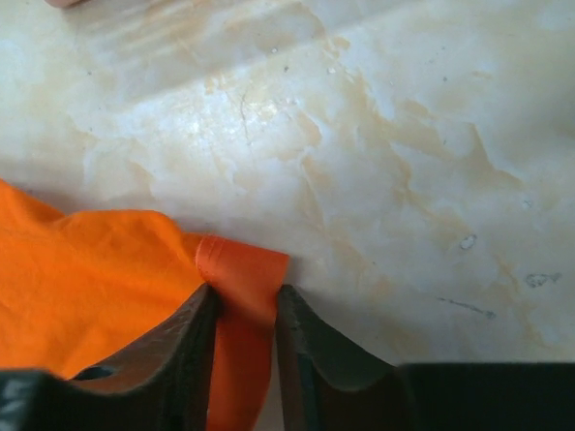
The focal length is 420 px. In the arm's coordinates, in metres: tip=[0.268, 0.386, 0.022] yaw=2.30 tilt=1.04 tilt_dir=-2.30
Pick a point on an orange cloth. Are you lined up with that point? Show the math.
Orange cloth: pixel (37, 288)
Where the gripper would land if lowered straight down: (247, 293)
Offset right in the image ≈ -0.087 m
Offset up in the image ≈ 0.002 m
Image right, in the arm's axes = (cos(yaw), sin(yaw)) = (cos(2.30), sin(2.30)) = (-0.666, 0.746)
Image up, in the arm's axes = (-sin(yaw), cos(yaw)) = (-0.746, -0.666)
Move = offset right × image right + offset up × image up = -0.087 × (-0.666, 0.746) + 0.002 × (-0.746, -0.666) = (0.056, -0.066) m
New position = tip + move = (0.268, 0.386) + (0.056, -0.066) = (0.324, 0.320) m
Distance to move = √(0.056² + (-0.066)²) = 0.087 m
Lined up (within 0.02 m)? 0.087 ≥ 0.02, so no
